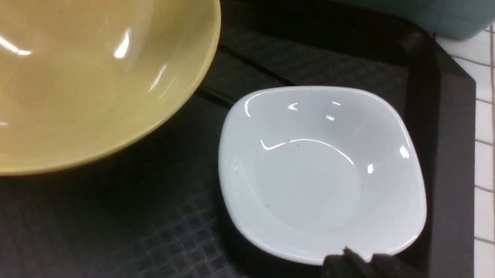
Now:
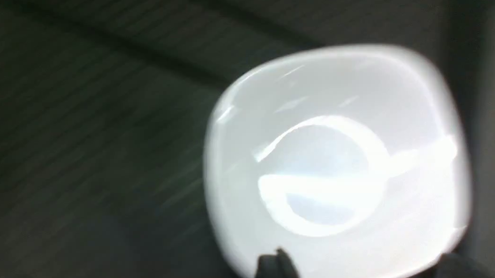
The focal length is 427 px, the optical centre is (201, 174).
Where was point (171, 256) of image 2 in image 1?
[178, 233]
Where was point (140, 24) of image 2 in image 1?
hidden
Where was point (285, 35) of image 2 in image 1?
[293, 78]
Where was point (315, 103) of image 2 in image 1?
[314, 126]
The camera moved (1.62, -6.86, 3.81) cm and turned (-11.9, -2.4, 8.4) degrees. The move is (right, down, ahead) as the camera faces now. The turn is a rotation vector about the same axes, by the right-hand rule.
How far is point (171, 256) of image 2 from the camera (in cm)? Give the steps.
Match in image 1: (178, 233)
Lens distortion: small
Corrected for the turn = (178, 233) rotated by (11.9, 2.4, -8.4) degrees = (198, 146)
Shift in y = 146 - 256 = -110 px
Pixels from centre = 146 - 174 = -28 px
Depth = (focal length * move down - pixels from centre * move ahead) / shift = (427 * (-6.86) - (-28) * 3.81) / (-110) = (-2929.22 - (-106.68)) / (-110) = -2822.54 / (-110) = 25.7 cm
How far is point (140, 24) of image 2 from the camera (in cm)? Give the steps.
Match in image 1: hidden, so can't triangulate
Depth by eye ≈ 30.0 cm
